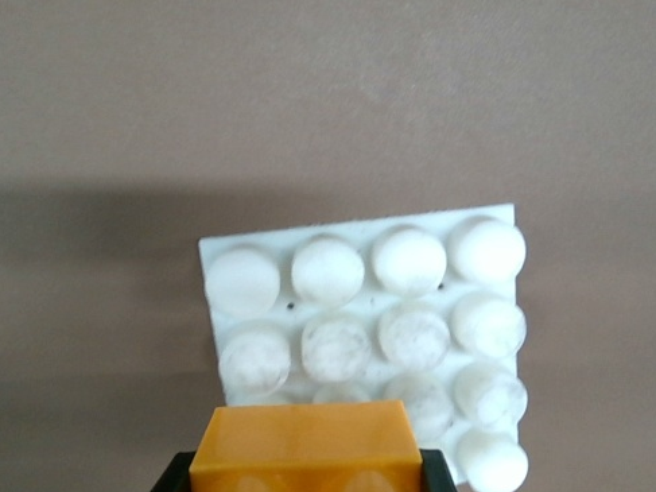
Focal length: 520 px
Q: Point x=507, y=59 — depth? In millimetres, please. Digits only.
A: 208
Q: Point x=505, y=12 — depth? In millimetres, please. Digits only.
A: 205
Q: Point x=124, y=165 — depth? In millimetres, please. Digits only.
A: 203
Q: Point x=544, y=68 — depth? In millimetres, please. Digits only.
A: 210
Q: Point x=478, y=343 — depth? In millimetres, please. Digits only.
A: 205
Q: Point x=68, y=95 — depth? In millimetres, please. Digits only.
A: 197
